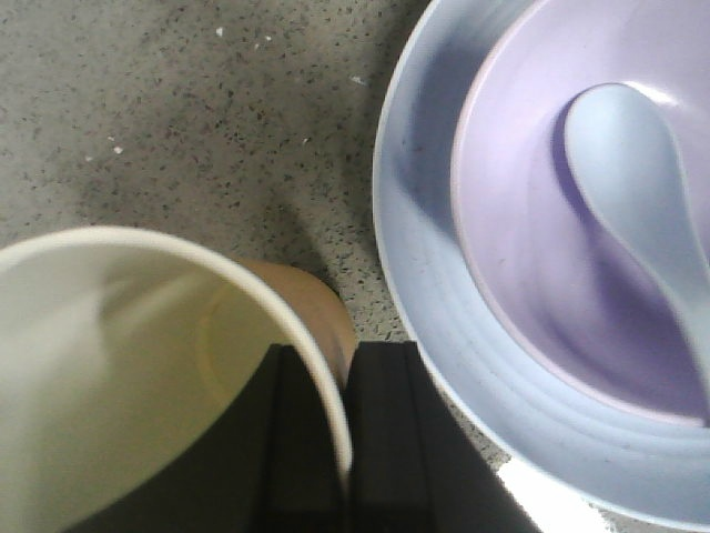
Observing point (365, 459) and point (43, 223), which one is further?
point (43, 223)

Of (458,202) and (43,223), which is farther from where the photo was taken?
(43,223)

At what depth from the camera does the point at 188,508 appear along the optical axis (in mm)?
63

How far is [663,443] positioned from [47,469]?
197mm

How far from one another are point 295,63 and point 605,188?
13.5 centimetres

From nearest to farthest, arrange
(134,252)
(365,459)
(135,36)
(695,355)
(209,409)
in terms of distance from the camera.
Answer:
(365,459)
(134,252)
(695,355)
(209,409)
(135,36)

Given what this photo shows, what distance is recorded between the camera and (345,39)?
23.3 centimetres

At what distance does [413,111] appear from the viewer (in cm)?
20.3

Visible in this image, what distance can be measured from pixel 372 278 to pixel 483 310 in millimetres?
47

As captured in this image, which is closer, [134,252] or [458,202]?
[134,252]

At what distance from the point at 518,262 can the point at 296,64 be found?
0.408 feet

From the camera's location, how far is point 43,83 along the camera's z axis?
257 millimetres

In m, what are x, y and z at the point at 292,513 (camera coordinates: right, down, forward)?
(-0.006, 0.034, 0.069)

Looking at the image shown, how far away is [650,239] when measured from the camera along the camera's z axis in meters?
0.198

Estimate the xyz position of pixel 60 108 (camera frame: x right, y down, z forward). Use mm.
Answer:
(-131, -64, 255)

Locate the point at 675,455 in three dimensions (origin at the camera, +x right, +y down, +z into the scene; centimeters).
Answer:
(11.7, 7.4, 19.4)

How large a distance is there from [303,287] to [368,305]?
0.046 m

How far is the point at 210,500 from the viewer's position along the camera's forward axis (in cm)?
6.5

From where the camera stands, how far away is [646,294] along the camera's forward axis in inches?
7.72

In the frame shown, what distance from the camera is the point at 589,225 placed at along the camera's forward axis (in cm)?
20.8

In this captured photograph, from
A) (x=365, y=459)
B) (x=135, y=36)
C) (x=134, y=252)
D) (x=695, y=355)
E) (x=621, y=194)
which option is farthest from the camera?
(x=135, y=36)

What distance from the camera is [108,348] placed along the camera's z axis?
151 millimetres

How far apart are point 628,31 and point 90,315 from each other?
19.5 cm
